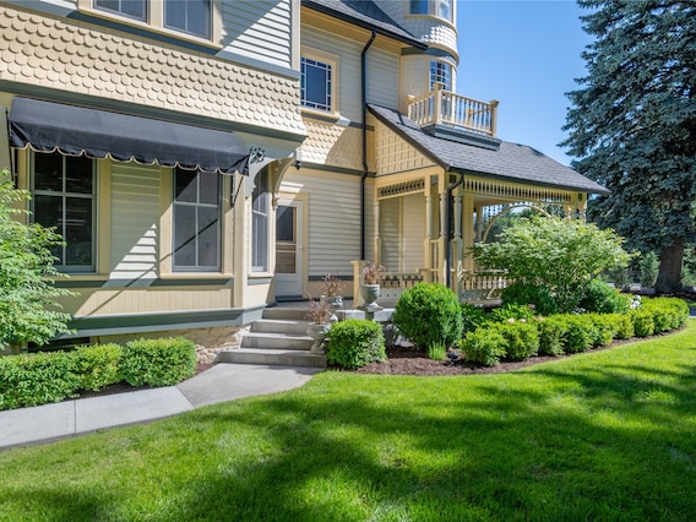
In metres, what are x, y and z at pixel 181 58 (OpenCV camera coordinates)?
(-2.66, -3.25, 7.06)

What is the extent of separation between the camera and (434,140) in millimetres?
11450

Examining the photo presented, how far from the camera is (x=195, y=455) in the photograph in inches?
143

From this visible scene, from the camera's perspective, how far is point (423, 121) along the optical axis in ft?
40.5

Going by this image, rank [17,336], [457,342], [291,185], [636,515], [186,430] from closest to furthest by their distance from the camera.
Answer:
[636,515] < [186,430] < [17,336] < [457,342] < [291,185]

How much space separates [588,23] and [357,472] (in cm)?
2361

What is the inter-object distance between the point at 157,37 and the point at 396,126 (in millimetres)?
5991

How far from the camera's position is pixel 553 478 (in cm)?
334

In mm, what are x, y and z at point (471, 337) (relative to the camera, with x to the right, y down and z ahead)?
(1938, 1208, 7079)

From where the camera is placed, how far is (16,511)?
284cm

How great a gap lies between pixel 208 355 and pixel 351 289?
16.6 ft

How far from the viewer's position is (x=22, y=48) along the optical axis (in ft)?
19.3

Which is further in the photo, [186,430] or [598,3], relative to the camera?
[598,3]

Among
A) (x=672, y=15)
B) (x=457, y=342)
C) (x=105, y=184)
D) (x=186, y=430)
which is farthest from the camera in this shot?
(x=672, y=15)

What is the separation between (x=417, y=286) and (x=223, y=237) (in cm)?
347

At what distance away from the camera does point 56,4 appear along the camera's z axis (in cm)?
608

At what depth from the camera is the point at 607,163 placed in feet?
62.6

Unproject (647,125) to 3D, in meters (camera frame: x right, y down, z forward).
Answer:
(12.33, -5.58, 18.68)

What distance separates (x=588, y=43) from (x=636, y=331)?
55.0ft

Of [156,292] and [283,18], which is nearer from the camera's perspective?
[156,292]

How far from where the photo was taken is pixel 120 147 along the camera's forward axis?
5.87 m

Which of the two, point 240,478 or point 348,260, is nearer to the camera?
point 240,478

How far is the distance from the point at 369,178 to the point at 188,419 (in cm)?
869
